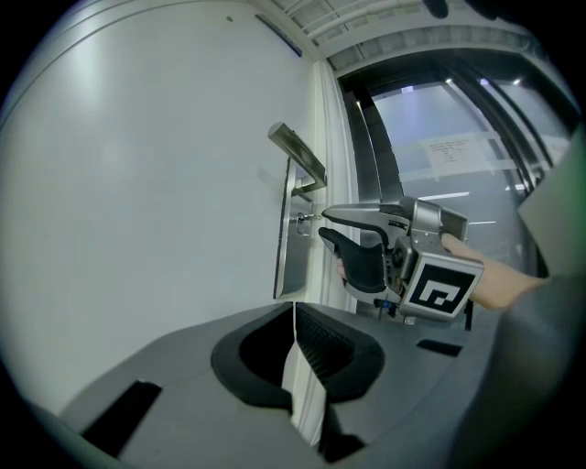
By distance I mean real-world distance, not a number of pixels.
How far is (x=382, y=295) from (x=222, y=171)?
0.223 m

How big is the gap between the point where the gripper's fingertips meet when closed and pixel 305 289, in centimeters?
14.4

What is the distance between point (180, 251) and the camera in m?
0.111

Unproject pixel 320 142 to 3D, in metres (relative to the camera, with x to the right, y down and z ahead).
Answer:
(0.069, -0.244, 0.319)

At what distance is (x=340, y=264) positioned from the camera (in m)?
0.158

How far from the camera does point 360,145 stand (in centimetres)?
63.4

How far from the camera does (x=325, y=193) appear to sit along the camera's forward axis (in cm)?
28.3

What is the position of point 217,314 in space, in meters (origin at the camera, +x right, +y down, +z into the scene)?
(-0.086, 0.090, 0.131)

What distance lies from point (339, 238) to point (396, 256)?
0.077 metres

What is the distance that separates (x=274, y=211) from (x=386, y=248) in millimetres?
162

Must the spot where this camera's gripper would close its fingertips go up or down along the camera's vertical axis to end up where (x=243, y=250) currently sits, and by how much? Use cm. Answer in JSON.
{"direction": "up", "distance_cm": 3.4}

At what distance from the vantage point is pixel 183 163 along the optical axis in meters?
0.113

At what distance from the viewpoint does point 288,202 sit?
22.4cm

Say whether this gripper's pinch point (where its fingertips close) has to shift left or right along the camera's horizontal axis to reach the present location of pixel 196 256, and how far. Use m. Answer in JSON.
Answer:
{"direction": "left", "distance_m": 0.107}

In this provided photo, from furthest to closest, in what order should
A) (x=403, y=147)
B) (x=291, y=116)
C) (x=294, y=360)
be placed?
(x=403, y=147) > (x=291, y=116) > (x=294, y=360)

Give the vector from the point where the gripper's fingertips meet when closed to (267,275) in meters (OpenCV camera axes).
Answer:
(-0.045, 0.004, 0.081)

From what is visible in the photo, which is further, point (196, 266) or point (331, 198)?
point (331, 198)

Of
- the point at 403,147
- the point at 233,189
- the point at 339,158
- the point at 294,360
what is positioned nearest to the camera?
the point at 233,189

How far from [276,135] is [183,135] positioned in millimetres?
106

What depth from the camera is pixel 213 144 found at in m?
0.137

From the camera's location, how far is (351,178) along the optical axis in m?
0.366

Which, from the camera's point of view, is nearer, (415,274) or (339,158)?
(415,274)

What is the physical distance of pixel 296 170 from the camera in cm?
23.9

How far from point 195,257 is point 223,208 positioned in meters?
0.064

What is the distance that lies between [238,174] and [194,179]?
0.057 meters

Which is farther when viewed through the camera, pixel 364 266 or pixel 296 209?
pixel 296 209

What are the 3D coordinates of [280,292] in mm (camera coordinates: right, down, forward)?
(-19, 86, 197)
